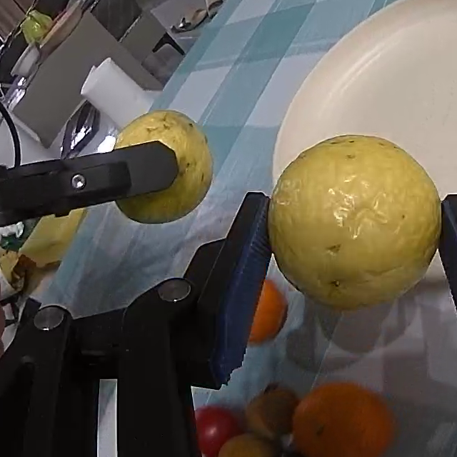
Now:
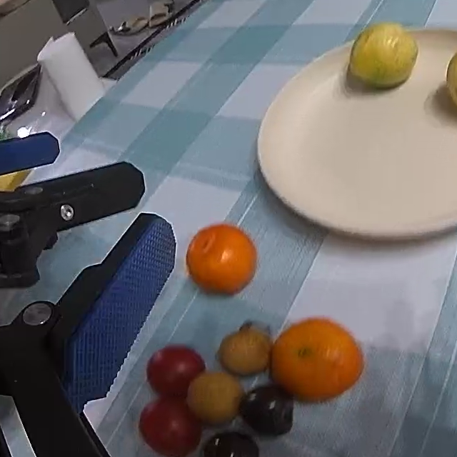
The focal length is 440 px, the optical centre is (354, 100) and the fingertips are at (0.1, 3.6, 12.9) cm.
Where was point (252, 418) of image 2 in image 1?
out of view
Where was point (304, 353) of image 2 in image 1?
[323, 430]
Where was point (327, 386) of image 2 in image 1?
out of view
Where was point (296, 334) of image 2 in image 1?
[314, 409]
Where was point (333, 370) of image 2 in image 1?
[354, 448]
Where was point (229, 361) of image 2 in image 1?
[259, 423]
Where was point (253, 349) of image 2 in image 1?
[277, 416]
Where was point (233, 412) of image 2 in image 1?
out of view
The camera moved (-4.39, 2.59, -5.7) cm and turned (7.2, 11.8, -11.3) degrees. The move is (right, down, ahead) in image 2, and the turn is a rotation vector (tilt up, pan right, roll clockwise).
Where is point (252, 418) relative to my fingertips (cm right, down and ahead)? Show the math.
In image 1: out of view, so can't triangulate
Depth by eye ≈ 15.8 cm
Right of the camera ≈ -4.6 cm
Down from the camera ≈ 14.5 cm
Offset = (right, down, depth) - fingertips = (-4.6, 14.5, 15.8) - (0.1, 3.6, 12.9) = (-4.7, 10.9, 2.9) cm
Between the fingers? no
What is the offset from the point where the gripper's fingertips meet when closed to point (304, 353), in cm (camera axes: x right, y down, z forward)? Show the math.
In image 1: (323, 430)
Lens distortion: too large to triangulate
Depth by eye ≈ 16.9 cm
Right of the camera ≈ -2.2 cm
Down from the camera ≈ 11.1 cm
Offset = (right, down, depth) - fingertips = (-2.2, 11.1, 16.9) - (0.1, 3.6, 12.9) = (-2.3, 7.5, 4.0) cm
Between the fingers? no
